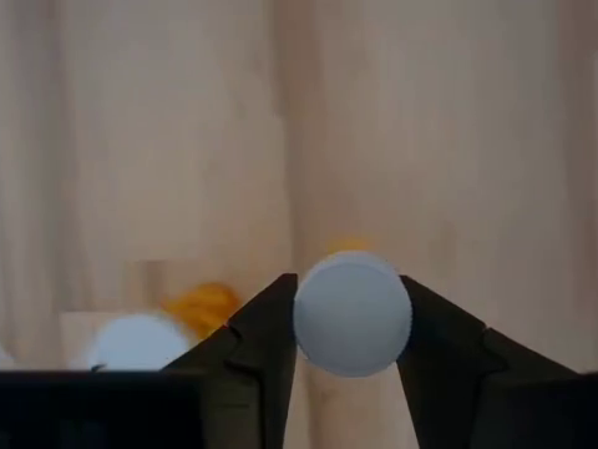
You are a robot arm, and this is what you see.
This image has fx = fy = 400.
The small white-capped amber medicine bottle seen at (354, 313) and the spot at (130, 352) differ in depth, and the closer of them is the small white-capped amber medicine bottle seen at (354, 313).
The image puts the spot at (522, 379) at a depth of 55 millimetres.
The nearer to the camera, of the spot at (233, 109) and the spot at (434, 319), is the spot at (434, 319).
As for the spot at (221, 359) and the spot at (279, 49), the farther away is the spot at (279, 49).
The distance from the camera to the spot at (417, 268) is 193 millimetres.
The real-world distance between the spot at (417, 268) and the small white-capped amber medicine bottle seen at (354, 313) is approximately 117 millimetres.
